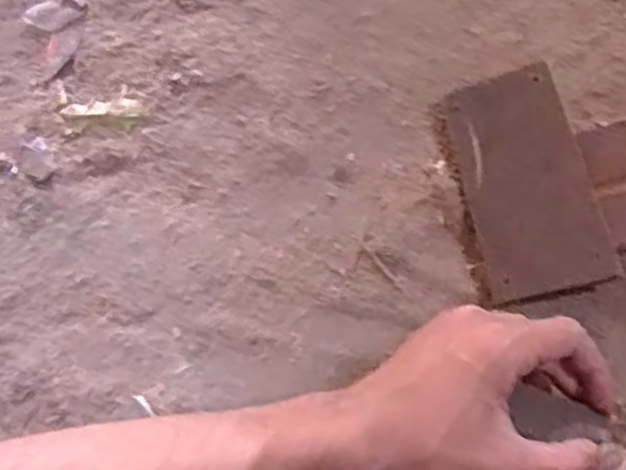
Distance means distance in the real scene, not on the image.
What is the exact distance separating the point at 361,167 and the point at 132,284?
0.567 feet

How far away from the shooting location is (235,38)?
582 millimetres

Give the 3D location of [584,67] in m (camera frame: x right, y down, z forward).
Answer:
(0.190, -0.116, 0.535)

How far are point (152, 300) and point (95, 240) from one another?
0.197 ft

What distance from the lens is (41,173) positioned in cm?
57.8

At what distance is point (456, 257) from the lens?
20.69 inches

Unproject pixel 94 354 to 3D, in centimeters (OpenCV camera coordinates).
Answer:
(-14.2, 7.6, 55.2)

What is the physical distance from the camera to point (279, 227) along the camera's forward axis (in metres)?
0.55

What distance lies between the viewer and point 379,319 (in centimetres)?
51.8

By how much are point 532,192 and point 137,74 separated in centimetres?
29.9

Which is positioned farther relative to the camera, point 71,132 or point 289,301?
point 71,132

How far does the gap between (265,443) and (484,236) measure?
23.2 centimetres

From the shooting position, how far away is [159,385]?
0.54 meters

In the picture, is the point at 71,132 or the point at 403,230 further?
the point at 71,132

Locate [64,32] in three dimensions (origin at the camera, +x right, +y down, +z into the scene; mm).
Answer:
(-188, -154, 609)

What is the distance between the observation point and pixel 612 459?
38.5 centimetres

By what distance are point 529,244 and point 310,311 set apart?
14.6cm

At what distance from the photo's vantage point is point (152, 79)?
589 millimetres

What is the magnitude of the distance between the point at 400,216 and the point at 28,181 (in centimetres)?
26.3

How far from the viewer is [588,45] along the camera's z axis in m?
0.54
